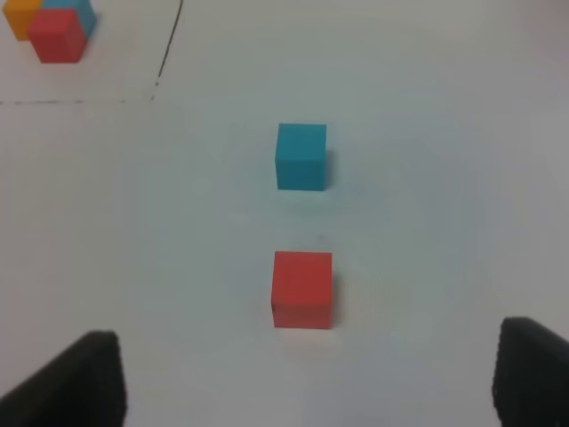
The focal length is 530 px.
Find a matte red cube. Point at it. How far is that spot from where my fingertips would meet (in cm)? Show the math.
Where the fingertips would meet: pixel (303, 354), depth: about 12.0 cm
Matte red cube: pixel (301, 289), depth: about 35.7 cm
Ahead = object depth - fingertip depth = 35.7 - 12.0 = 23.7 cm
Right of the fingertips: about 0.8 cm
Down from the fingertips: about 1.8 cm
Total distance = sqrt(ahead^2 + right^2 + down^2) = sqrt(23.7^2 + 0.8^2 + 1.8^2) = 23.8 cm
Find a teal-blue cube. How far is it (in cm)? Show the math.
Position in the image: (301, 157)
Opposite edges: (300, 124), (300, 189)
Size in pixels = 189 - 124 = 65 px
Real size: about 5.5 cm
Distance from the camera = focal length * real size / size in pixels = 530 * 5.5 / 65 = 44.8 cm
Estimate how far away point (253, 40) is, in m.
0.596
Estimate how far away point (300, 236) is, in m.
0.429
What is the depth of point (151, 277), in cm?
40.8
